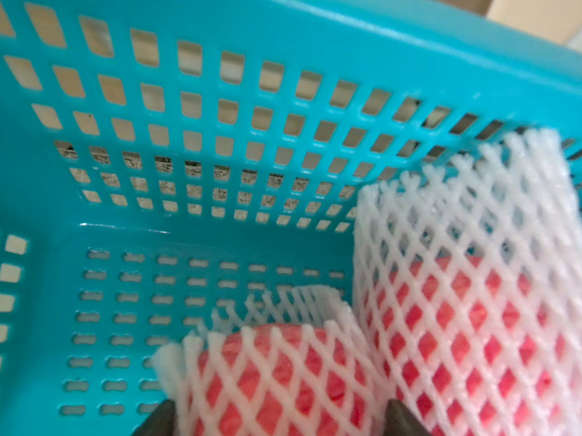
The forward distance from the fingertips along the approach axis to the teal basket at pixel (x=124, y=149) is 4.3 cm.
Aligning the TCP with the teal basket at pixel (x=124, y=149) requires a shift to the left.
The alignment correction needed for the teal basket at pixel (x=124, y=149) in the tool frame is 5.4 cm to the left and 7.1 cm up.
